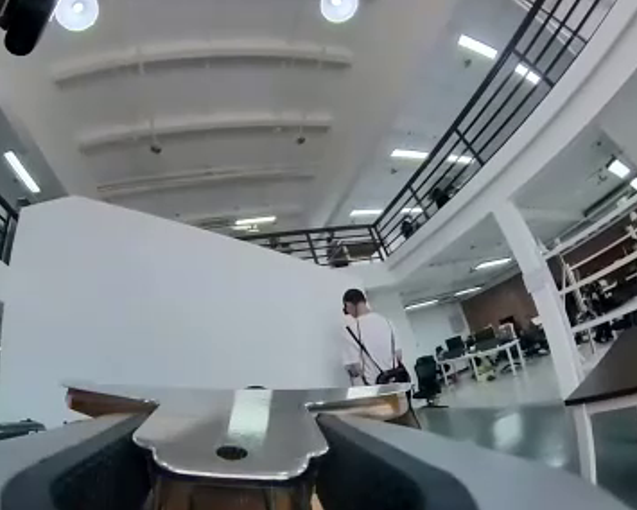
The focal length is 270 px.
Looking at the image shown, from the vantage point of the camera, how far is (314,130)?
6220 mm

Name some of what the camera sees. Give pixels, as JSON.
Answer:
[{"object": "clip", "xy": [226, 444]}, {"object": "person", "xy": [368, 340]}]

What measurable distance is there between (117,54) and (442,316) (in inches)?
393.61

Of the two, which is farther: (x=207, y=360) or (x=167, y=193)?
(x=167, y=193)

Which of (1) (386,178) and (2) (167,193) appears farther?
(1) (386,178)

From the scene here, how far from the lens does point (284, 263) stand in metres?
3.018

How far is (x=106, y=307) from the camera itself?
200.3 centimetres

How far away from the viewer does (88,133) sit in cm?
380.5

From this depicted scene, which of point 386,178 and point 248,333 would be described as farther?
point 386,178

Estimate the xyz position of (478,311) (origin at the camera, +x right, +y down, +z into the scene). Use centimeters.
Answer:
(494.5, 160.9, 814.4)

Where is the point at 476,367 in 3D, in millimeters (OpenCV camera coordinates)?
(4186, 2726, 6601)

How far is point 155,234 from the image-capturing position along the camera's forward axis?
255.7cm

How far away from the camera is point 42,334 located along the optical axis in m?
1.609

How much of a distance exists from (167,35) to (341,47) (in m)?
3.223

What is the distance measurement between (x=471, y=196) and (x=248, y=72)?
426.6 cm

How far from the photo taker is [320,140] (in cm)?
654.8

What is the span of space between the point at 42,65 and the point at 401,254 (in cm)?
701.5

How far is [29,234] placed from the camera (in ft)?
6.334
